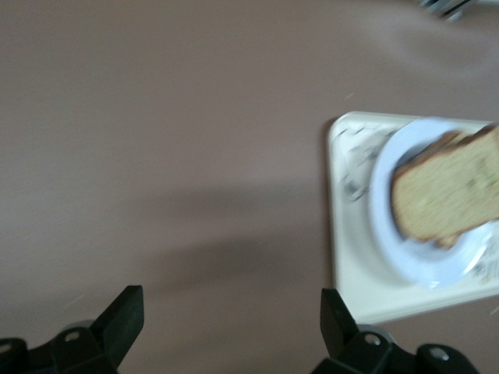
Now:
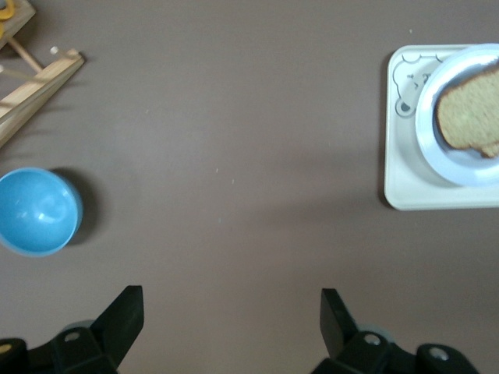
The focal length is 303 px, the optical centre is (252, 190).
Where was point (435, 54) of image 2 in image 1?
[379, 125]
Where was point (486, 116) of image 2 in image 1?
[445, 202]
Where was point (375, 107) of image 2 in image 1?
[318, 187]
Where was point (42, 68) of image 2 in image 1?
out of view
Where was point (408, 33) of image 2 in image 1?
[348, 97]
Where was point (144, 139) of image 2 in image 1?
out of view
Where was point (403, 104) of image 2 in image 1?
[349, 184]
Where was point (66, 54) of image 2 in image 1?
out of view
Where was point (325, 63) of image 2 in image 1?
[252, 126]
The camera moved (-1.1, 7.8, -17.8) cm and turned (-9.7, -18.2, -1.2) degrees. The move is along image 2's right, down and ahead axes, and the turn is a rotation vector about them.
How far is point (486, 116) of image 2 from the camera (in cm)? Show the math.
Match in image 1: (445, 202)
Lens distortion: small
With the camera's turn undone = (445, 202) rotated by (9.7, 18.2, 1.2) degrees = (625, 152)
Disparity in x = 625 - 486 = 139 px
Pixels from centre = 625 - 252 = 373 px
Depth = (focal length · move right - pixels from centre · move ahead) / disparity = (303 · (-1.1) - 373 · (-17.8)) / 139 = (-333.3 - (-6639.4)) / 139 = 6306.1 / 139 = 45.4 cm
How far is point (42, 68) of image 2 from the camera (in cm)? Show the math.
Match in image 1: out of view, so can't triangulate
Estimated depth ≈ 48.4 cm
